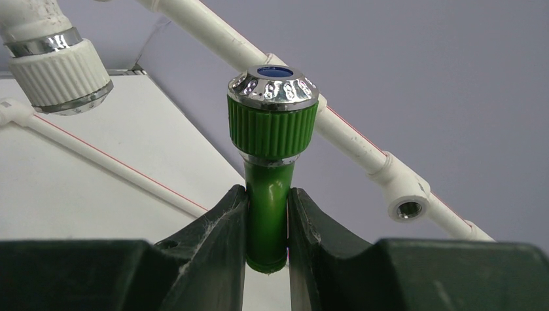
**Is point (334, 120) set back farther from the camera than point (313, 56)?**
No

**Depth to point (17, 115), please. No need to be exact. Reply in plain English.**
In this image, the depth of point (17, 115) is roughly 45 centimeters.

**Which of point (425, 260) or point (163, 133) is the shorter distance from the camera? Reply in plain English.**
Comparing how far point (425, 260) and point (163, 133) are from the camera, the nearer is point (425, 260).

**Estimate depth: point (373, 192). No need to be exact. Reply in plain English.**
The depth of point (373, 192) is 68 centimeters.

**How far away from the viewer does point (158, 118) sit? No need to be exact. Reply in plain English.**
Measured from the camera, point (158, 118) is 72 centimeters away.

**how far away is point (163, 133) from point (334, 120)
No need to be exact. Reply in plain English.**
distance from point (334, 120) to point (163, 133) is roughly 56 centimeters

